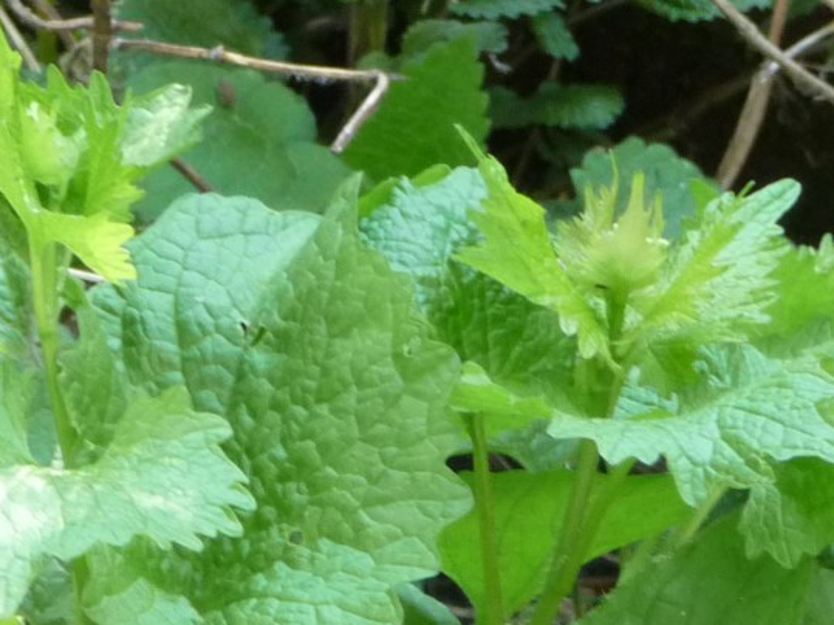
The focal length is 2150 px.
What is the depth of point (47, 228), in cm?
36.1
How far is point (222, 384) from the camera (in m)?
0.39
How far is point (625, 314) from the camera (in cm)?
39.8
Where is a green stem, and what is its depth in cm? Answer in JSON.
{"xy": [557, 566], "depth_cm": 41.7}
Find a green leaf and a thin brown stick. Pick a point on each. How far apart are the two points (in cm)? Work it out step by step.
Green leaf: pixel (294, 447), depth ≈ 38.3 cm
Thin brown stick: pixel (249, 62), depth ≈ 51.3 cm
Offset across the image ≈ 9.4 cm
Depth offset = 51.3 - 38.3 = 13.0 cm
Total distance = √(offset across the image² + depth offset²) = √(9.4² + 13.0²) = 16.0 cm
